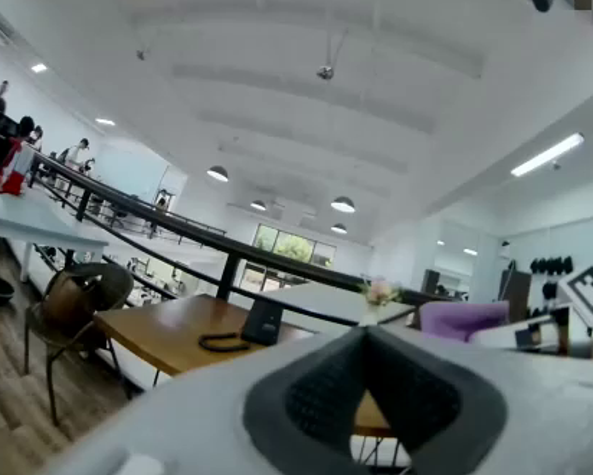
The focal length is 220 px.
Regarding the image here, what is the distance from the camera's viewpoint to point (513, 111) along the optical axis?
1351 millimetres

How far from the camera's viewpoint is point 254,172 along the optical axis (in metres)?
7.500

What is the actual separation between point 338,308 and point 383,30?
13.791 ft

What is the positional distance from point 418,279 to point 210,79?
6.781m

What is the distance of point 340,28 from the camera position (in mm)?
2506

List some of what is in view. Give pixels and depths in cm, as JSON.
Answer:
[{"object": "telephone", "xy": [264, 323], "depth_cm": 106.4}]

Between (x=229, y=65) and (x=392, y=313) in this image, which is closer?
(x=392, y=313)

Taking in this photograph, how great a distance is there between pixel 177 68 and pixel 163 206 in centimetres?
377.9

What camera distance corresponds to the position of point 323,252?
24.057ft

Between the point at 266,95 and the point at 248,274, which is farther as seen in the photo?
the point at 248,274

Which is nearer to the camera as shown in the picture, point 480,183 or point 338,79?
point 480,183

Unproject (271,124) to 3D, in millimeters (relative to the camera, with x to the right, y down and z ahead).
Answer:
(-794, -3037, 5593)

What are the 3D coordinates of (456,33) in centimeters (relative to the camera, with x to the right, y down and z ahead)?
(204.7, -293.1, 173.9)

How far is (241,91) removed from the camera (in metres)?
4.833

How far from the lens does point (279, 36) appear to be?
3183 mm

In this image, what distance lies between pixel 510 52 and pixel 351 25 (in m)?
2.352

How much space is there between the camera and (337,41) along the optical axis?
2829mm

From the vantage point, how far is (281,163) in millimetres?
6795
